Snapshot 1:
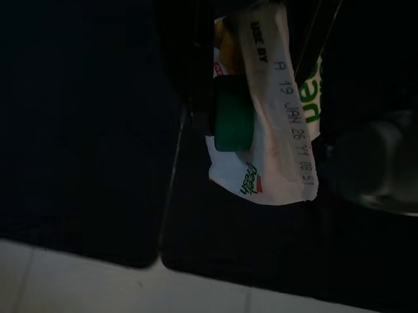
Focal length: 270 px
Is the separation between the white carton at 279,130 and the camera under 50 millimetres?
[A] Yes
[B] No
B
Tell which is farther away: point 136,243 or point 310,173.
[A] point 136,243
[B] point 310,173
A
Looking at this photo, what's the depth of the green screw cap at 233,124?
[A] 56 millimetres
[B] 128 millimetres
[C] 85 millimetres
C
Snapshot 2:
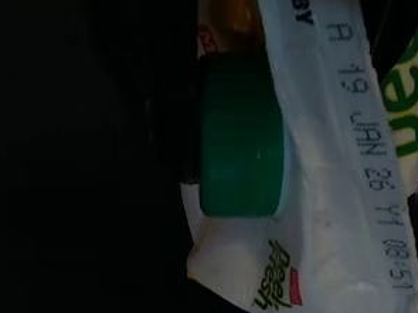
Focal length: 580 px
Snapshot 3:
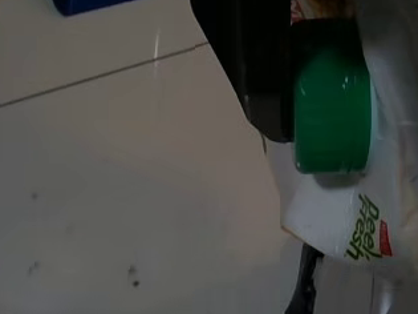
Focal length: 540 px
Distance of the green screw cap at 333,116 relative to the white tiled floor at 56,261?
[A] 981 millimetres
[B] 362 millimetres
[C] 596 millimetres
C
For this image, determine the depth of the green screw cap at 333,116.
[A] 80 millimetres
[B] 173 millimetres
A
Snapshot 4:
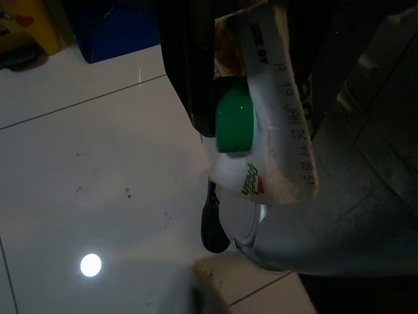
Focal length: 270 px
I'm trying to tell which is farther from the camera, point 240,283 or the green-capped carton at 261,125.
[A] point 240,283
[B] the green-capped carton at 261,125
A
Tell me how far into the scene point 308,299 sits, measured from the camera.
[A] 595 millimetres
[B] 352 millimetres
A
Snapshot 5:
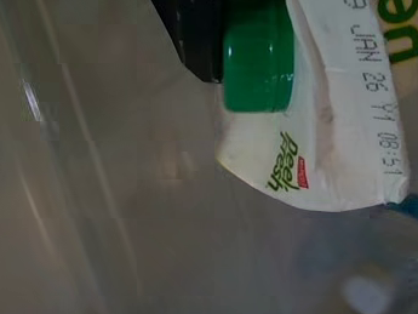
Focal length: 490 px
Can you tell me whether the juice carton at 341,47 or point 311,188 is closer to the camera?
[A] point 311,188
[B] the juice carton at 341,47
B
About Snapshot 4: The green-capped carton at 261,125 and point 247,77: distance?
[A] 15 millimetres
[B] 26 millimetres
A
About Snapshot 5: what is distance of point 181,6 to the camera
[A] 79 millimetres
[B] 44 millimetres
A
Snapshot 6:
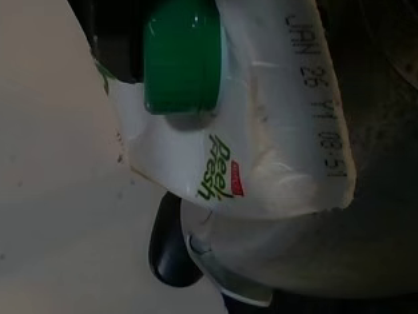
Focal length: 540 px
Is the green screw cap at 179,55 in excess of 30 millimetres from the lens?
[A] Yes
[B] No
A
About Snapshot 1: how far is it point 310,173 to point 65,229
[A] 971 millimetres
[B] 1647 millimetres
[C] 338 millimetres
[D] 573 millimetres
D
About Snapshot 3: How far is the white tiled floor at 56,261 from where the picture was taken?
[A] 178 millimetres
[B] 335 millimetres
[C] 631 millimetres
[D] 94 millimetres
C
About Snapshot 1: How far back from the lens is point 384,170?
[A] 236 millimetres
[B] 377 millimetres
A
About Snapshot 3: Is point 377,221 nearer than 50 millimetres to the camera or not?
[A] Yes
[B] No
B
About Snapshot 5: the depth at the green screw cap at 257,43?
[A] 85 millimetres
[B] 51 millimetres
A
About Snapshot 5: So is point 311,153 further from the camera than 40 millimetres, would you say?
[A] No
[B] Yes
B
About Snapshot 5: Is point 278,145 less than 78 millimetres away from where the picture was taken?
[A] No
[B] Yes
A
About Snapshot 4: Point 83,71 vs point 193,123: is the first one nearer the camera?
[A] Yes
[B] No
B
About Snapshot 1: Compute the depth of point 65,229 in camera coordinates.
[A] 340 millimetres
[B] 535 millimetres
B
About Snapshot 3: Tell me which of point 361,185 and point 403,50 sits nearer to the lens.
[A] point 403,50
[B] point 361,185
A
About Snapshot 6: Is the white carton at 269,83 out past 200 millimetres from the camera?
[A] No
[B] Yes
A
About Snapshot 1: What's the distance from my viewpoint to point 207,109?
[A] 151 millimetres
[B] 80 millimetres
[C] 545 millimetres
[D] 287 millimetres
B
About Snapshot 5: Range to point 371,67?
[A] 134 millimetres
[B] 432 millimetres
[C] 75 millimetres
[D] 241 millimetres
C
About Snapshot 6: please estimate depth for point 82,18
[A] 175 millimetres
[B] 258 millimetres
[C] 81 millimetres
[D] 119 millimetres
C
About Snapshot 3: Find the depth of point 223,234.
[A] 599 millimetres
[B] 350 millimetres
A
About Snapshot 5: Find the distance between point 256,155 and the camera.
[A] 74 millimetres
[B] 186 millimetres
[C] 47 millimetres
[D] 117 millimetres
D
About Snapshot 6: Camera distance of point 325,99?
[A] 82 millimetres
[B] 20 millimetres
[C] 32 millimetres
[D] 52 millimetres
A
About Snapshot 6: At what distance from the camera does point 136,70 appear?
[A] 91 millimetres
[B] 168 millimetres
A
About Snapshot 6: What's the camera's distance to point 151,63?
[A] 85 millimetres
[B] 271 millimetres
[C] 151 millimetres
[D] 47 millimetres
A
